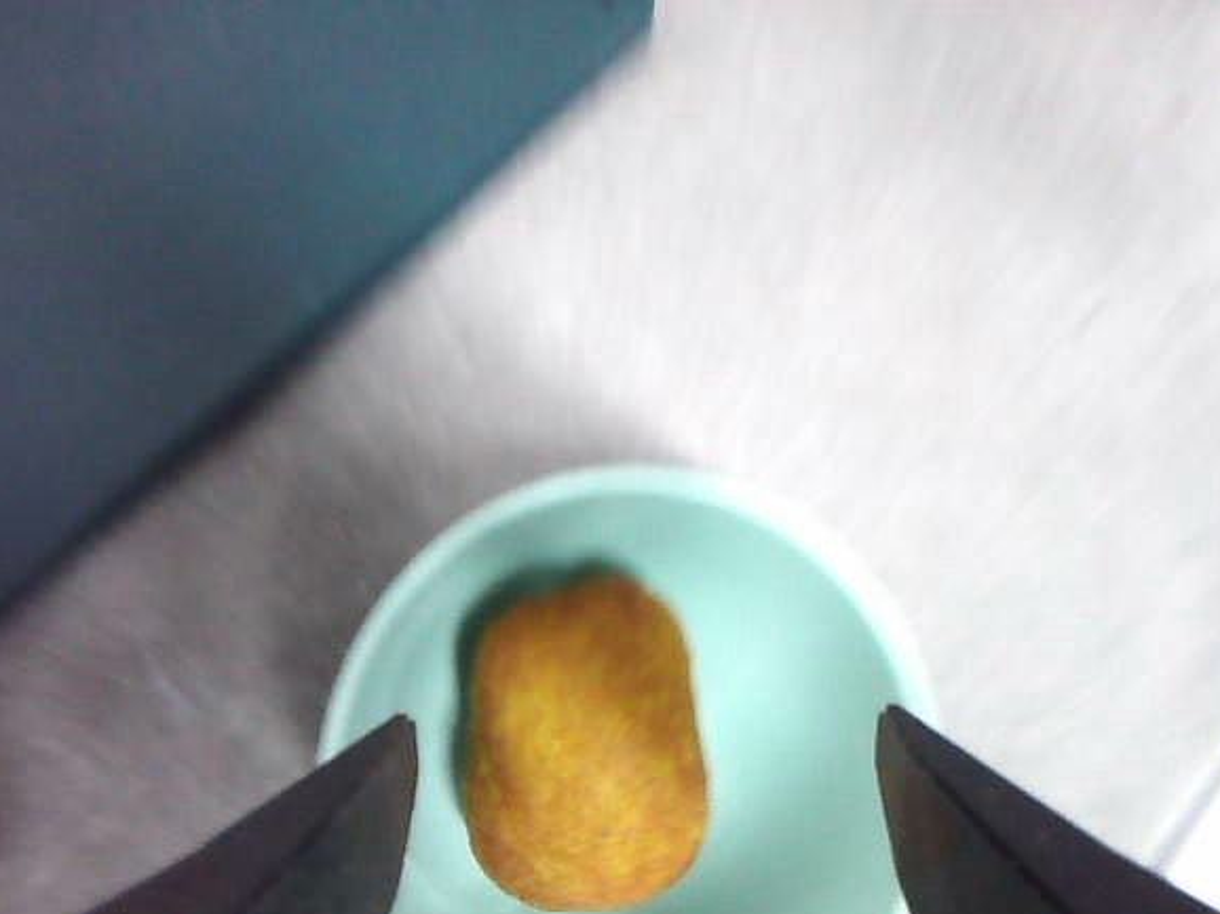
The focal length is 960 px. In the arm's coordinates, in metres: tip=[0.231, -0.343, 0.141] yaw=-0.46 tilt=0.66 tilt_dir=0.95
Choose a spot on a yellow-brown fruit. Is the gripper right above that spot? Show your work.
Yellow-brown fruit: at (585, 737)
Spot straight below the gripper: (612, 759)
Offset right in the image: about -0.006 m
Offset up in the image: about 0.005 m
Image right, in the arm's axes = (cos(yaw), sin(yaw)) = (cos(-0.46), sin(-0.46)) = (0.896, -0.444)
Image up, in the arm's axes = (-sin(yaw), cos(yaw)) = (0.444, 0.896)
Move = offset right * image right + offset up * image up = -0.006 * (0.896, -0.444) + 0.005 * (0.444, 0.896) = (-0.003, 0.007) m
Target = tip + move = (0.231, -0.343) + (-0.003, 0.007) = (0.228, -0.336) m
Distance to move = sqrt((-0.003)^2 + 0.007^2) = 0.008 m
Lined up (within 0.02 m)? 0.008 < 0.02, so yes
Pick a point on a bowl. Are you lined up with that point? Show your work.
Bowl: at (805, 547)
Spot straight below the gripper: (612, 759)
Offset right in the image: about 0.041 m
Offset up in the image: about 0.045 m
Image right, in the arm's axes = (cos(yaw), sin(yaw)) = (cos(-0.46), sin(-0.46)) = (0.896, -0.444)
Image up, in the arm's axes = (-sin(yaw), cos(yaw)) = (0.444, 0.896)
Move = offset right * image right + offset up * image up = 0.041 * (0.896, -0.444) + 0.045 * (0.444, 0.896) = (0.057, 0.022) m
Target = tip + move = (0.231, -0.343) + (0.057, 0.022) = (0.288, -0.321) m
Distance to move = sqrt(0.057^2 + 0.022^2) = 0.061 m
Lined up (within 0.02 m)? 0.061 >= 0.02, so no
